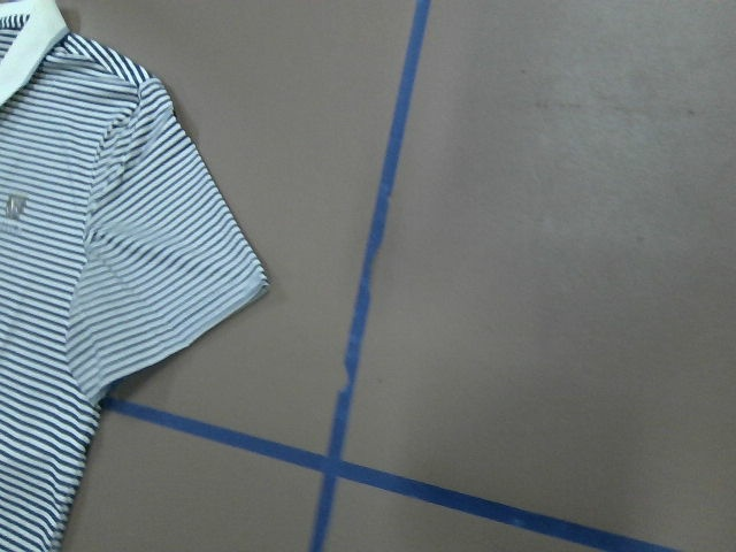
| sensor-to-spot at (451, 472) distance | 30.7 centimeters |
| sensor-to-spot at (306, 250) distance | 36.1 centimeters |
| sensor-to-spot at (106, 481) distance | 36.9 centimeters |
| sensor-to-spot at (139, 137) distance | 40.9 centimeters |
